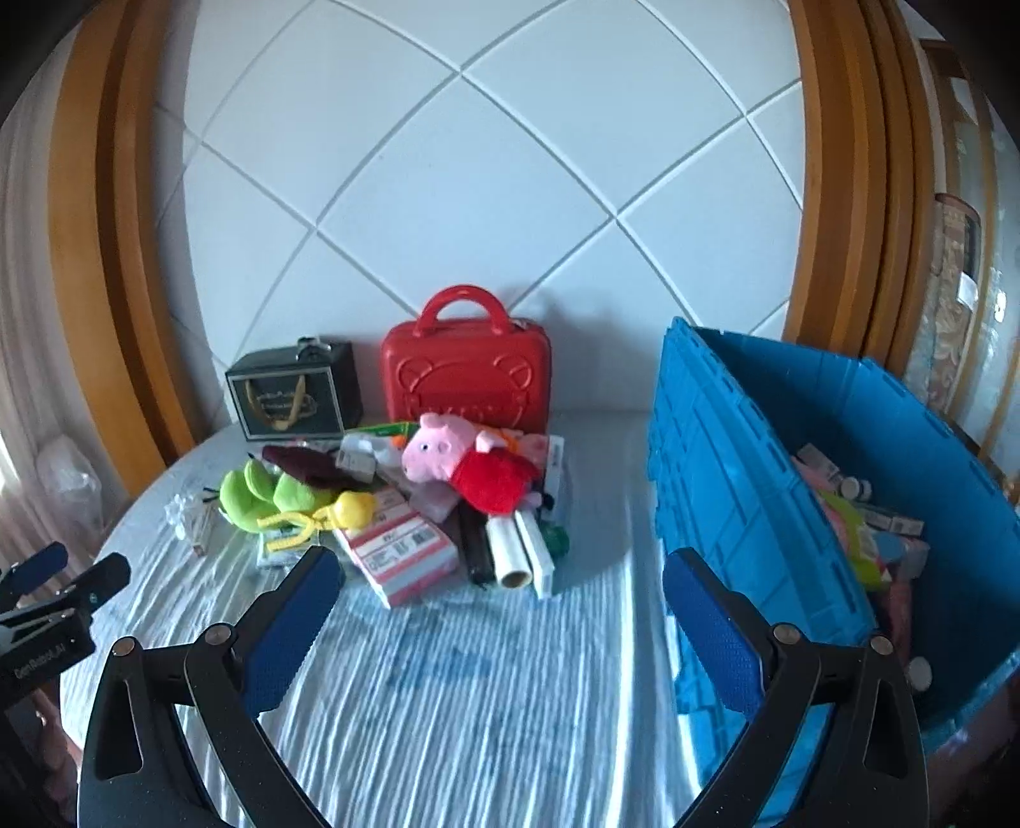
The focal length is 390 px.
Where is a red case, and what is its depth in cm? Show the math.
Position in the image: (486, 372)
Edges: (381, 348), (550, 363)
Size in pixels = sqrt((550 - 381)^2 + (363 - 348)^2) = 170 px
Real size: about 28.4 cm
Depth = focal length * real size / size in pixels = 390 * 28.4 / 170 = 65.2 cm
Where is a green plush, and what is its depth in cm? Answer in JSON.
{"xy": [253, 495], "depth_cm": 50.5}
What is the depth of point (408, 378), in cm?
64.4
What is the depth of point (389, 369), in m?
0.64
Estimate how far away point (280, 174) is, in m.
0.57
